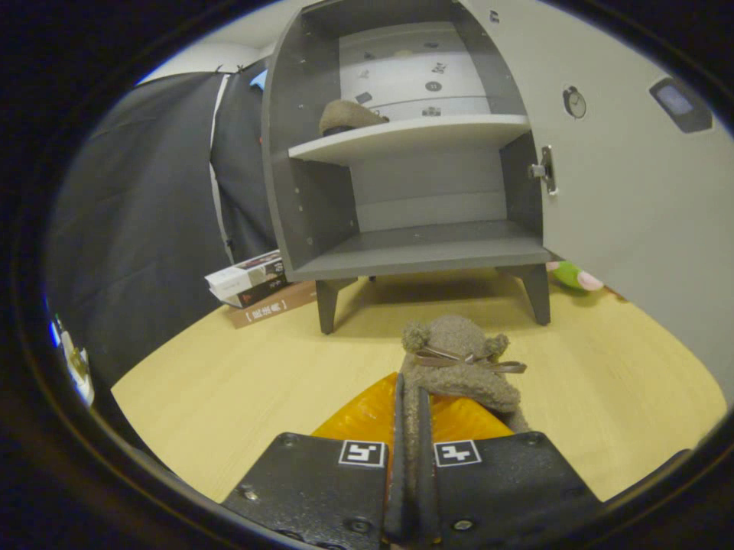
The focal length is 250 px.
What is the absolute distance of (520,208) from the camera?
0.367 meters

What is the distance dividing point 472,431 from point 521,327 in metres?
0.275

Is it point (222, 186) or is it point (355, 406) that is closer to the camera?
point (355, 406)

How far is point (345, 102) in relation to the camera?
0.289m

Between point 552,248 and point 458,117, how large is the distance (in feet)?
0.729

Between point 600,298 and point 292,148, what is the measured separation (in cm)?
58.2

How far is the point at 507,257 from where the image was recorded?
9.97 inches

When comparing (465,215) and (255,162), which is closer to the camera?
(465,215)

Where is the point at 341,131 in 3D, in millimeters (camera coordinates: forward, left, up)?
(306, 48, 243)

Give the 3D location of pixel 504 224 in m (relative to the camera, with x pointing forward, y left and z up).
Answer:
(0.421, -0.266, 0.118)

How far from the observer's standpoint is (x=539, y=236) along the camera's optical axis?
0.295 m

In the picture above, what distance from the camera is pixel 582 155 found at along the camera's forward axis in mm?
118

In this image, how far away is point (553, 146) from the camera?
6.31 inches

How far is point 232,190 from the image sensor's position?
85.3 cm

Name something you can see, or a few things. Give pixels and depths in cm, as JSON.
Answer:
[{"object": "grey shoe cabinet", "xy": [309, 198], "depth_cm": 37.4}, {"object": "fuzzy tan slipper", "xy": [458, 363], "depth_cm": 12.0}, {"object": "wooden floor", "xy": [232, 389], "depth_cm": 26.9}]

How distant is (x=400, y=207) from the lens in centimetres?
53.7

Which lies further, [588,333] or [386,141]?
[386,141]

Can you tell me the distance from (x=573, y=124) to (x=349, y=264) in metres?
0.317
